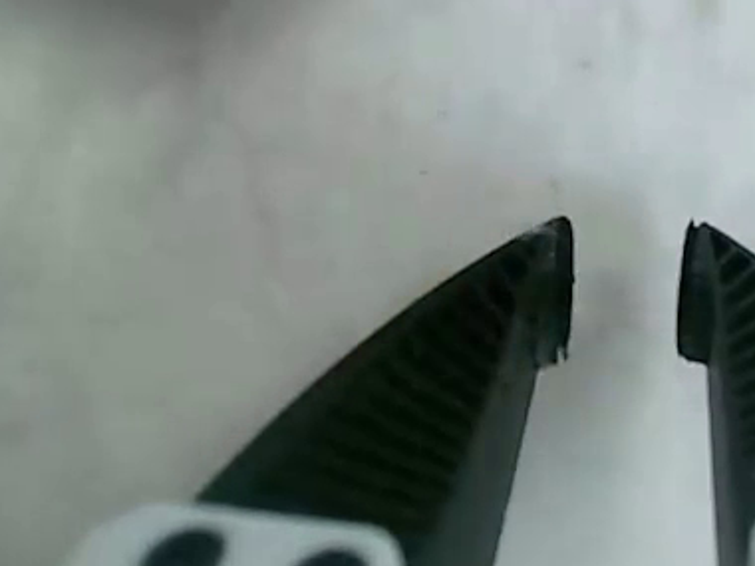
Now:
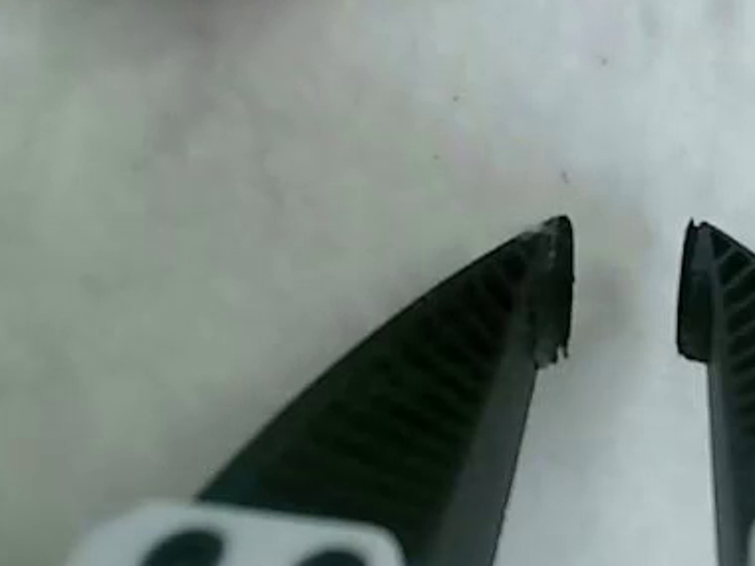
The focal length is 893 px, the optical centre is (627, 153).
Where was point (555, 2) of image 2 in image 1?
[535, 11]
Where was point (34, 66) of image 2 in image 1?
[34, 109]
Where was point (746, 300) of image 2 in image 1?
on the gripper
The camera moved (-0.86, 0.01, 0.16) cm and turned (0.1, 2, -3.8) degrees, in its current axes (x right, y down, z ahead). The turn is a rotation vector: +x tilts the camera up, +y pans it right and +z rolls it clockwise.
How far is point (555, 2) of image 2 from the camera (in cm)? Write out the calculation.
Match in image 1: (535, 11)
Lens distortion: small
With the camera's turn undone = (535, 11) rotated by (-0.1, -2, 3.8) degrees = (513, 5)
Parallax in x = 513 - 555 = -42 px
Pixels from centre = 513 - 627 = -114 px
Depth = (focal length * move right - pixels from centre * move ahead) / parallax = (893 * (-0.86) - (-114) * 0.16) / (-42) = (-767.98 - (-18.24)) / (-42) = -749.74 / (-42) = 17.9 cm
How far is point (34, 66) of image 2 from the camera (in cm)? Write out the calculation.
Match in image 1: (34, 109)
Lens distortion: small
With the camera's turn undone = (34, 109) rotated by (-0.1, -2, 3.8) degrees = (-8, 68)
Parallax in x = -8 - 34 = -42 px
Pixels from centre = -8 - 627 = -635 px
Depth = (focal length * move right - pixels from centre * move ahead) / parallax = (893 * (-0.86) - (-635) * 0.16) / (-42) = (-767.98 - (-101.6)) / (-42) = -666.38 / (-42) = 15.9 cm
